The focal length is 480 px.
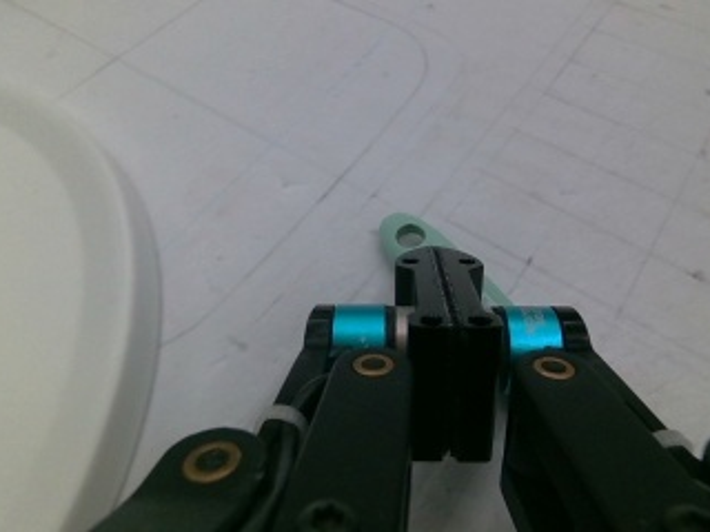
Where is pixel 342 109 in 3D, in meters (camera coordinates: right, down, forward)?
(-0.003, -0.049, 0.151)

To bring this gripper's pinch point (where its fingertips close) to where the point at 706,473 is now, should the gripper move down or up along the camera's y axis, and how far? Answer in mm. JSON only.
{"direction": "down", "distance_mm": 17}

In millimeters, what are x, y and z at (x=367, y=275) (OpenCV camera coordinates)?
(3, 2, 120)

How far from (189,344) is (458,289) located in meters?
0.066

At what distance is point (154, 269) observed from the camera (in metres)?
0.126

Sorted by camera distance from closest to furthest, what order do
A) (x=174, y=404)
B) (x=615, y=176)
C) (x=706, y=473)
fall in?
(x=706, y=473), (x=174, y=404), (x=615, y=176)

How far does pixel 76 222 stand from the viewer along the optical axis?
12.5 centimetres

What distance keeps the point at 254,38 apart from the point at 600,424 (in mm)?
168

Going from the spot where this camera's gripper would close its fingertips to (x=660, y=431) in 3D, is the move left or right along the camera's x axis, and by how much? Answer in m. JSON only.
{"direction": "right", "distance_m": 0.022}

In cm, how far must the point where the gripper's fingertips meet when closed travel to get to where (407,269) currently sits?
2.2

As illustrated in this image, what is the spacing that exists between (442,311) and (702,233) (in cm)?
8.6

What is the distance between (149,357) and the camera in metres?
0.113

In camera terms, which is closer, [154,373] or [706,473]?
[706,473]

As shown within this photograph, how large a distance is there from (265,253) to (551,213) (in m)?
0.076

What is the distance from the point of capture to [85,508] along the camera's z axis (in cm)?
9.5

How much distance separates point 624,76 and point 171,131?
0.145m

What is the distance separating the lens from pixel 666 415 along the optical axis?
96 mm

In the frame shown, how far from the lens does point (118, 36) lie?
0.592ft

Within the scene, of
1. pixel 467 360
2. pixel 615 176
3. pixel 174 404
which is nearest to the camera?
pixel 467 360

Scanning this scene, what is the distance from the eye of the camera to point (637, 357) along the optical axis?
0.103 metres

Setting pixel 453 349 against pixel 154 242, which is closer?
pixel 453 349

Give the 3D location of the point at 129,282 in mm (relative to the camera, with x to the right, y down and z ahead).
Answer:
(-52, 4, 116)

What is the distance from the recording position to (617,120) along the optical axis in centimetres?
13.9

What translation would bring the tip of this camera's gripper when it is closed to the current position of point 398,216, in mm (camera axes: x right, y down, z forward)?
(-6, -21, 15)

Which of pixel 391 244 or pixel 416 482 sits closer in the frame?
pixel 416 482

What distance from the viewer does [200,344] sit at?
115 millimetres

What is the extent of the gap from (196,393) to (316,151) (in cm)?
7.4
